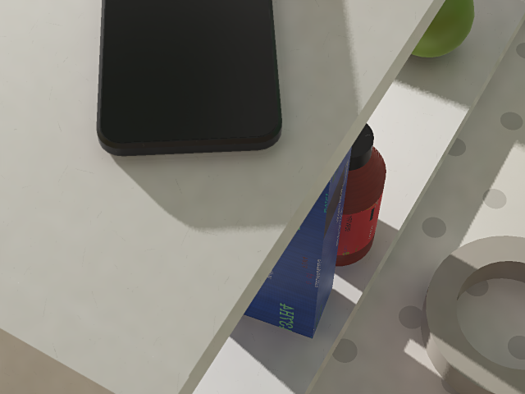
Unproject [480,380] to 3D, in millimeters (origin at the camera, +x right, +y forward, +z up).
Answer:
(132, 603, -111)

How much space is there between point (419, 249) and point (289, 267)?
0.503 ft

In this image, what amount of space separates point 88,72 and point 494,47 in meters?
0.42

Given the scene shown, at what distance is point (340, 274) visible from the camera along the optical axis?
649mm

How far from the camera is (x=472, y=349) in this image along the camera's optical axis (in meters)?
0.61

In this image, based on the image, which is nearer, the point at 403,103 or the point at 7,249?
the point at 7,249

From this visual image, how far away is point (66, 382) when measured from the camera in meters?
0.36

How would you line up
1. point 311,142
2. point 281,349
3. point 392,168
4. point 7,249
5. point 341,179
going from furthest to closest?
point 392,168 → point 281,349 → point 341,179 → point 311,142 → point 7,249

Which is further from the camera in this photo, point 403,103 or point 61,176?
point 403,103

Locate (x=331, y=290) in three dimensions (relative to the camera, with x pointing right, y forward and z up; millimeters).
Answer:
(45, 642, -60)

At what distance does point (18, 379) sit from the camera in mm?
402

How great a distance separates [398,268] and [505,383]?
0.362 ft

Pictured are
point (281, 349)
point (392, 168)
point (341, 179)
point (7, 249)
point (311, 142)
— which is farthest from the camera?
point (392, 168)

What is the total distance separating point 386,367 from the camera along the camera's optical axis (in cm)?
63.3

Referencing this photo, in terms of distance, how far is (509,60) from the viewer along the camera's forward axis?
0.77m

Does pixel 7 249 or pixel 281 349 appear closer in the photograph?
pixel 7 249

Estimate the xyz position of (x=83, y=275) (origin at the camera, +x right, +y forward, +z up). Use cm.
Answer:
(-6.6, 36.7, -2.9)

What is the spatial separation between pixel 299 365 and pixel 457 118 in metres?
0.23

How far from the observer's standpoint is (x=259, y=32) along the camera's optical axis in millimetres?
421

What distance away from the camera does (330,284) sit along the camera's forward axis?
628mm

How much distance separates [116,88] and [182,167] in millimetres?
44

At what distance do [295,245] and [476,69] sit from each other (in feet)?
0.92

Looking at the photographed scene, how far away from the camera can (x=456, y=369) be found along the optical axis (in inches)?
23.87
